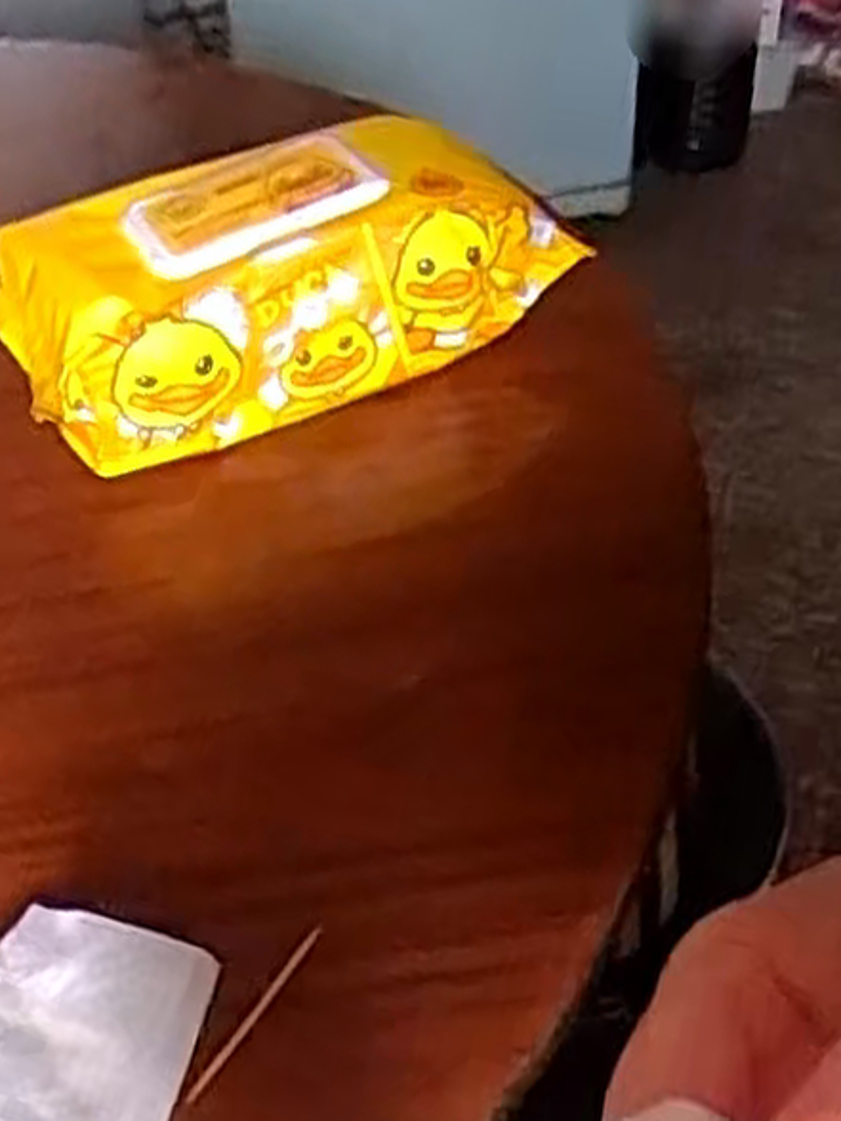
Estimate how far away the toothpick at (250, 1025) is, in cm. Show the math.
Edge pixels: (322, 926), (184, 1106)
True size ≈ 5.8 cm
Size in pixels = √((322 − 184)² + (1106 − 926)²) = 227 px
Focal length ≈ 1450 px
Depth = focal length × true size / size in pixels = 1450 × 5.8 / 227 = 37.0 cm
